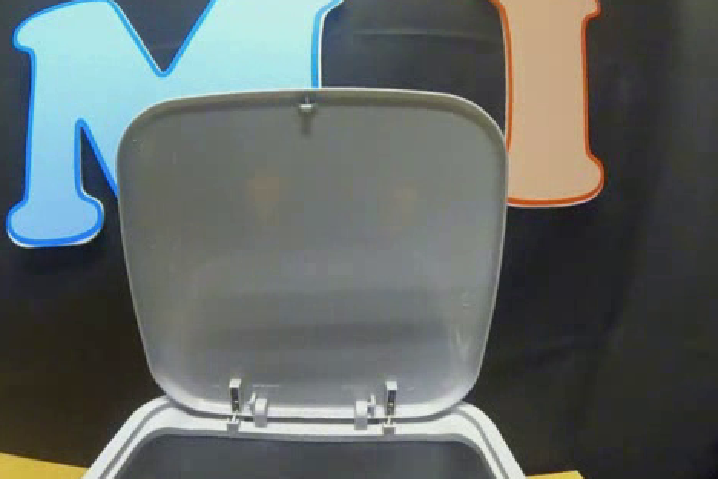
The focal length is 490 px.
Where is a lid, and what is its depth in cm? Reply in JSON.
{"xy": [313, 197], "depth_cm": 21.3}
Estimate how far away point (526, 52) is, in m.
0.39
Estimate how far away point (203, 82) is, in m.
0.40
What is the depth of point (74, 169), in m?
0.42
